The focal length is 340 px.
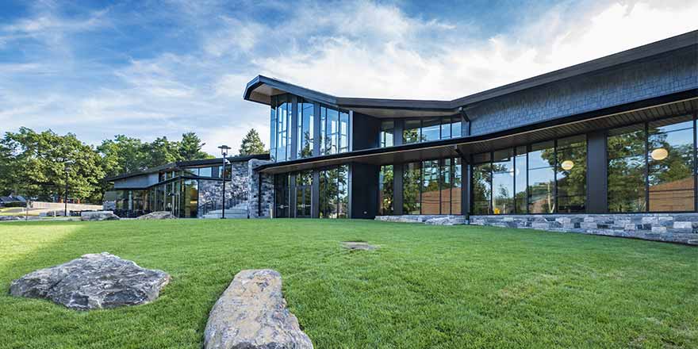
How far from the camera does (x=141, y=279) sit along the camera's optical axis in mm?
4004

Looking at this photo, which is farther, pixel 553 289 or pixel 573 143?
pixel 573 143

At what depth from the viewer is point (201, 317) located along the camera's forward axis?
11.3 ft

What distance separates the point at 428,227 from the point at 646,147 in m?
7.08

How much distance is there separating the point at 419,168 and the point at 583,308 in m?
14.6

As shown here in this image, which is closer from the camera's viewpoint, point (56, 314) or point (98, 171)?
point (56, 314)

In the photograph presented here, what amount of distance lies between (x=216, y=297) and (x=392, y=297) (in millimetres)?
1978

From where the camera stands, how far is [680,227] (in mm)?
9031

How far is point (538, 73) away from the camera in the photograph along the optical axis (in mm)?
13859

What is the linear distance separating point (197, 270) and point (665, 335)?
5.19 meters

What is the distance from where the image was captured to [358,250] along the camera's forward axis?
236 inches

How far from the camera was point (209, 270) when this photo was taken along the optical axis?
4.67 meters

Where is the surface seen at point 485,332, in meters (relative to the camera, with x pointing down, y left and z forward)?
(1.47, -1.26, 3.19)

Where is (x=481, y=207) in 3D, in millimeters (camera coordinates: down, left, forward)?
(1503, -6028, 15727)

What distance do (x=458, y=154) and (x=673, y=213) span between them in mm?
7763

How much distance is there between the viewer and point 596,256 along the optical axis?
5.91m

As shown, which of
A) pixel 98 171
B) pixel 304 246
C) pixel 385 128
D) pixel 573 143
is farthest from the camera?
pixel 98 171

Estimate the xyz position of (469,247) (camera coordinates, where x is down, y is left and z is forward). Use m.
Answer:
(1.39, -2.29, 6.54)

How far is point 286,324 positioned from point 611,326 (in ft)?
10.0

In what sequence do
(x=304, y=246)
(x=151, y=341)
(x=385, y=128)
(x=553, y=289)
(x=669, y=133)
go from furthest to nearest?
1. (x=385, y=128)
2. (x=669, y=133)
3. (x=304, y=246)
4. (x=553, y=289)
5. (x=151, y=341)

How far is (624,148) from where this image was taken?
11156 millimetres

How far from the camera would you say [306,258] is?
17.7 ft

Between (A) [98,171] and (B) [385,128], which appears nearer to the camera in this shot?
(B) [385,128]
